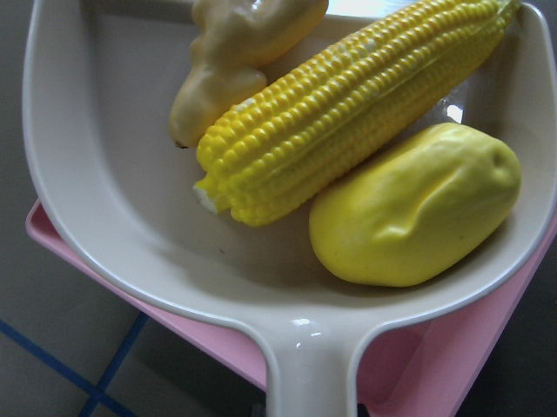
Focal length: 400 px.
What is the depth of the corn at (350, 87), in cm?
17.1
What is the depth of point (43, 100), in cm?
18.3
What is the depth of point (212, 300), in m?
0.173
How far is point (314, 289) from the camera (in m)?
0.187
